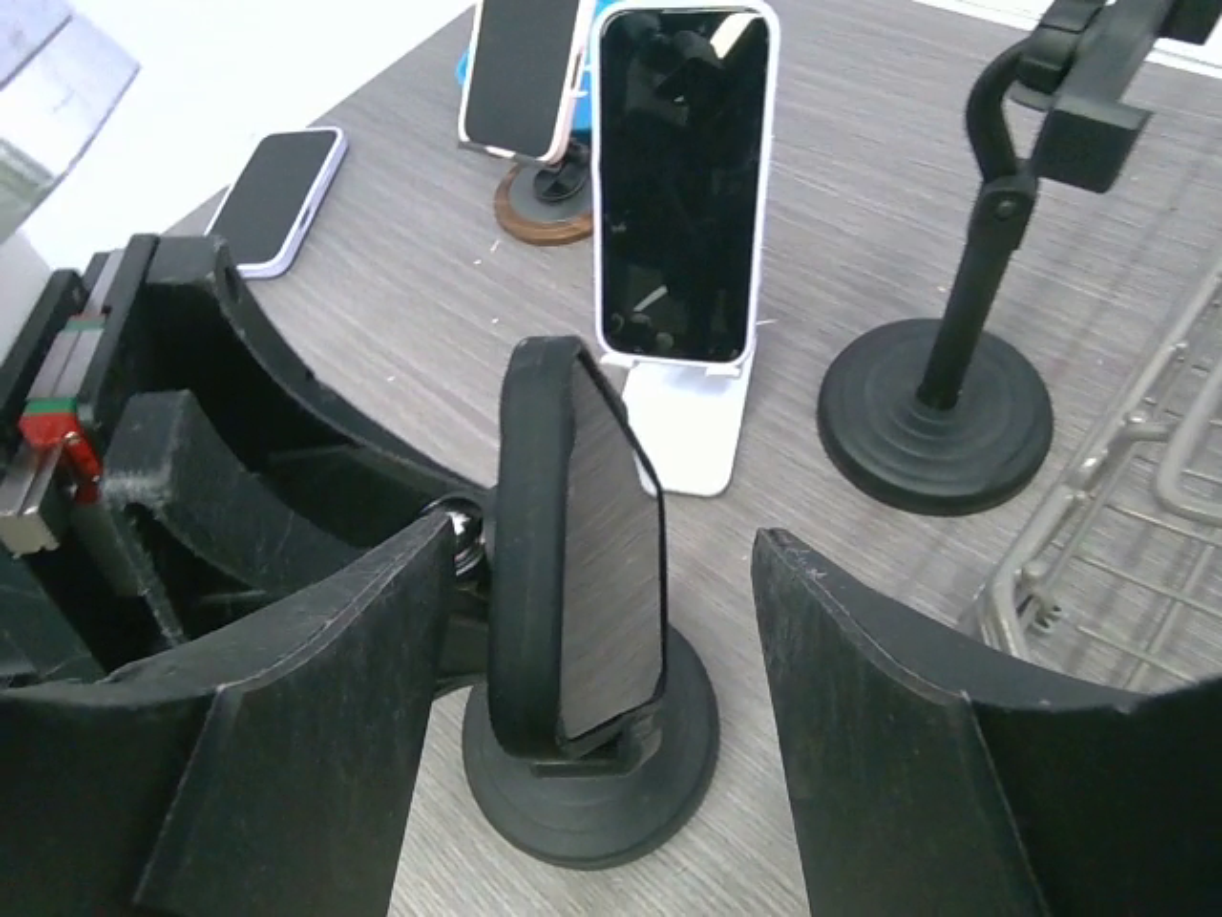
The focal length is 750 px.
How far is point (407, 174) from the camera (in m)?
0.552
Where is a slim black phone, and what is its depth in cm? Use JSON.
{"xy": [579, 583], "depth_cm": 13.0}
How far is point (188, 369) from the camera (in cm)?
15.7
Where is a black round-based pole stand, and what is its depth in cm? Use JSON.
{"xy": [575, 822], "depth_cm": 29.8}
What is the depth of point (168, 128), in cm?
59.5
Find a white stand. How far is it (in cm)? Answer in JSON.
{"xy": [684, 409], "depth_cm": 39.7}
